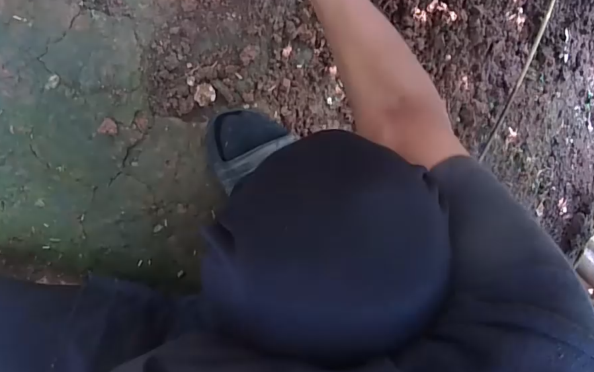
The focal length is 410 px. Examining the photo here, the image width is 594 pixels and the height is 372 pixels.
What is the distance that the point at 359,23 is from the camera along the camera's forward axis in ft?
1.118

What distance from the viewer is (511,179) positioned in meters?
0.978

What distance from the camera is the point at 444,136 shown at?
266 millimetres

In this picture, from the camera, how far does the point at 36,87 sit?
0.355 meters

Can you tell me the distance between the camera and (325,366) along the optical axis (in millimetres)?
173

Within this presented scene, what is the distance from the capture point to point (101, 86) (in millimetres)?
398

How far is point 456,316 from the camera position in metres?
0.166

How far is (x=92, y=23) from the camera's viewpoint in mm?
376
